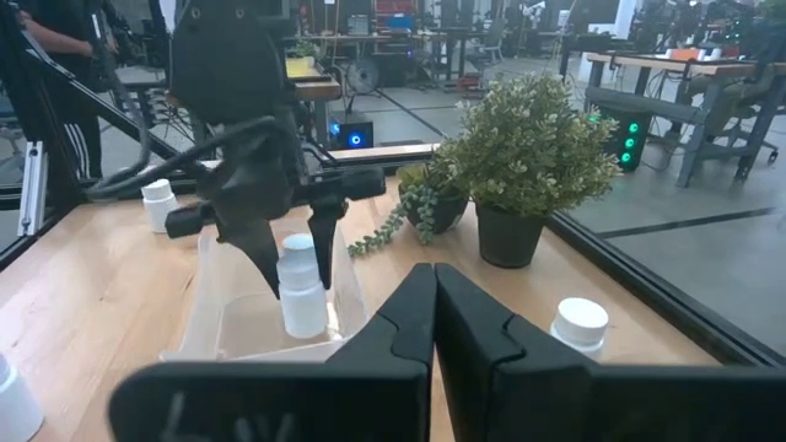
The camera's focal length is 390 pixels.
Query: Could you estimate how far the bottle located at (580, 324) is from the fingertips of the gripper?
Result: About 0.227 metres.
